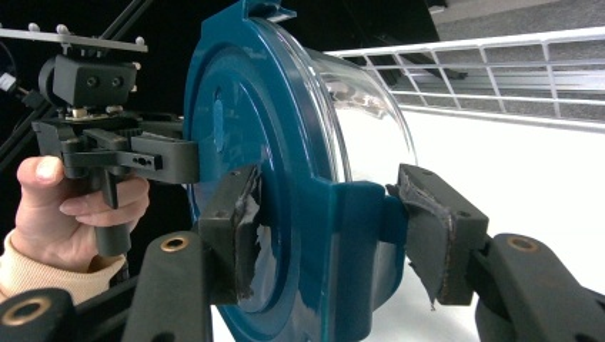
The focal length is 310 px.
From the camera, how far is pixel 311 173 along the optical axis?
82 millimetres

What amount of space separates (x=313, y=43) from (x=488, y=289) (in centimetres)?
144.7

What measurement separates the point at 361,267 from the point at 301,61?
0.063 m

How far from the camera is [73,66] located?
0.200m

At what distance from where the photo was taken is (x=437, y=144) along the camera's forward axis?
1.353 ft

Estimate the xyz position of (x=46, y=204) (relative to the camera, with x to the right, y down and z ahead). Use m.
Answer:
(-0.181, 0.024, 0.218)

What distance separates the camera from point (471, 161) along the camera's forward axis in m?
0.371

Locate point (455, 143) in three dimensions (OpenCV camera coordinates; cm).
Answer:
(19.7, -3.5, 39.6)

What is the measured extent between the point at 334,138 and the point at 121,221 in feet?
0.707

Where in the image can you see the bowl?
(371, 116)

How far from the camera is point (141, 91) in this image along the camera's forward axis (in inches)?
40.45

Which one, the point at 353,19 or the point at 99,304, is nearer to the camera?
the point at 99,304

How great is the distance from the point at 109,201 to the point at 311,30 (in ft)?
4.360

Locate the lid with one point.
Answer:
(236, 107)

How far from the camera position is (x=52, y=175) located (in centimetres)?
19.1

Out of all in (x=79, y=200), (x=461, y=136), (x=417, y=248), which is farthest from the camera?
(x=461, y=136)

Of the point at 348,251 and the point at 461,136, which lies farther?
the point at 461,136

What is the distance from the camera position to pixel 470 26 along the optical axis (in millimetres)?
1235

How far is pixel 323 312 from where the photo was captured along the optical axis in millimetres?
83
